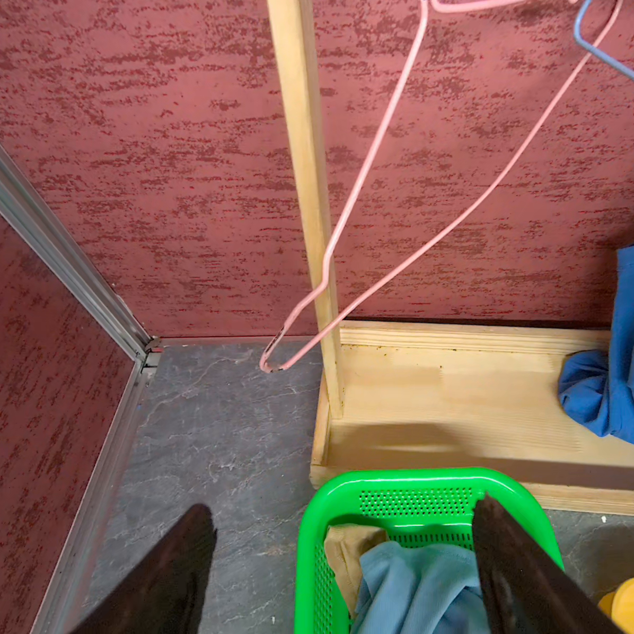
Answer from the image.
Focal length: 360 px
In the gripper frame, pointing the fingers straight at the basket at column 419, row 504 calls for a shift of 9.3 centimeters to the right and 30.4 centimeters down.
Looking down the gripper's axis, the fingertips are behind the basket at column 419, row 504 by 23.0 centimeters.
